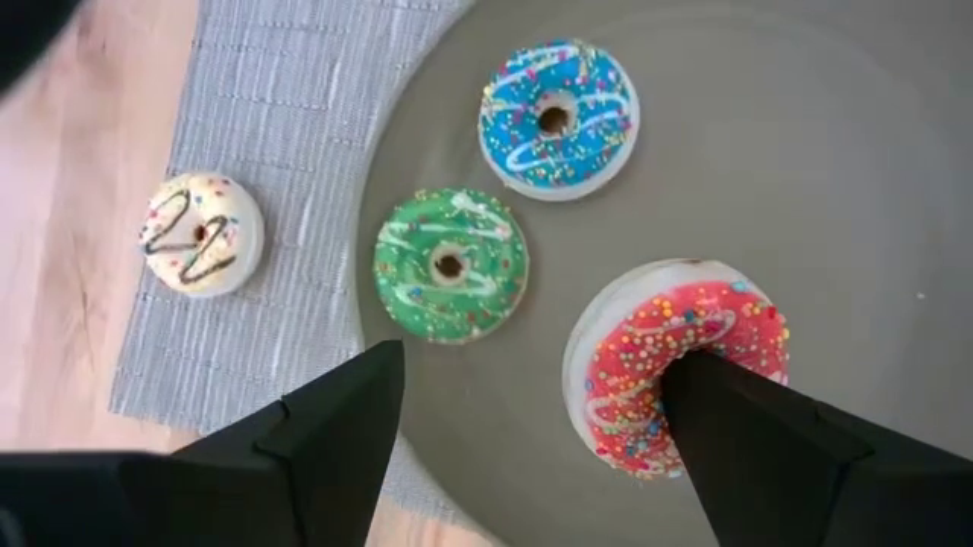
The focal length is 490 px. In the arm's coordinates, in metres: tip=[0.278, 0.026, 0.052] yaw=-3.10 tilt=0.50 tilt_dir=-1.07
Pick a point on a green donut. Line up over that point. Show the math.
Green donut: pixel (450, 265)
Spot straight below the gripper: (560, 352)
Gap right in the picture ≈ -0.033 m
Gap up in the picture ≈ 0.028 m
Picture right, in the arm's axes = (cos(yaw), sin(yaw)) = (cos(-3.10), sin(-3.10)) = (-0.999, -0.042)
Picture up, in the arm's axes = (-sin(yaw), cos(yaw)) = (0.042, -0.999)
Move = gap right · picture right + gap up · picture up = -0.033 · (-0.999, -0.042) + 0.028 · (0.042, -0.999) = (0.034, -0.027) m
Target = tip + move = (0.278, 0.026) + (0.034, -0.027) = (0.312, -0.001) m
Distance to move = √(0.034² + (-0.027)²) = 0.043 m
Lined up to begin with (within 0.02 m)? 0.043 ≥ 0.02, so no
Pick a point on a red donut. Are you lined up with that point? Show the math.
Red donut: pixel (627, 353)
Spot straight below the gripper: (560, 352)
Gap right in the picture ≈ 0.019 m
Gap up in the picture ≈ 0.003 m
Picture right, in the arm's axes = (cos(yaw), sin(yaw)) = (cos(-3.10), sin(-3.10)) = (-0.999, -0.042)
Picture up, in the arm's axes = (-sin(yaw), cos(yaw)) = (0.042, -0.999)
Move = gap right · picture right + gap up · picture up = 0.019 · (-0.999, -0.042) + 0.003 · (0.042, -0.999) = (-0.019, -0.004) m
Target = tip + move = (0.278, 0.026) + (-0.019, -0.004) = (0.259, 0.022) m
Distance to move = √((-0.019)² + (-0.004)²) = 0.019 m
Lined up (within 0.02 m)? 0.019 < 0.02, so yes
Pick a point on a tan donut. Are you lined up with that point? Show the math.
Tan donut: pixel (201, 236)
Spot straight below the gripper: (560, 352)
Gap right in the picture ≈ -0.131 m
Gap up in the picture ≈ 0.042 m
Picture right, in the arm's axes = (cos(yaw), sin(yaw)) = (cos(-3.10), sin(-3.10)) = (-0.999, -0.042)
Picture up, in the arm's axes = (-sin(yaw), cos(yaw)) = (0.042, -0.999)
Move = gap right · picture right + gap up · picture up = -0.131 · (-0.999, -0.042) + 0.042 · (0.042, -0.999) = (0.133, -0.036) m
Target = tip + move = (0.278, 0.026) + (0.133, -0.036) = (0.411, -0.010) m
Distance to move = √(0.133² + (-0.036)²) = 0.138 m
Lined up (within 0.02 m)? 0.138 ≥ 0.02, so no
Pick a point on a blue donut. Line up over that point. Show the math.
Blue donut: pixel (558, 99)
Spot straight below the gripper: (560, 352)
Gap right in the picture ≈ 0.002 m
Gap up in the picture ≈ 0.077 m
Picture right, in the arm's axes = (cos(yaw), sin(yaw)) = (cos(-3.10), sin(-3.10)) = (-0.999, -0.042)
Picture up, in the arm's axes = (-sin(yaw), cos(yaw)) = (0.042, -0.999)
Move = gap right · picture right + gap up · picture up = 0.002 · (-0.999, -0.042) + 0.077 · (0.042, -0.999) = (0.001, -0.077) m
Target = tip + move = (0.278, 0.026) + (0.001, -0.077) = (0.279, -0.051) m
Distance to move = √(0.001² + (-0.077)²) = 0.077 m
Lined up to begin with (within 0.02 m)? 0.077 ≥ 0.02, so no
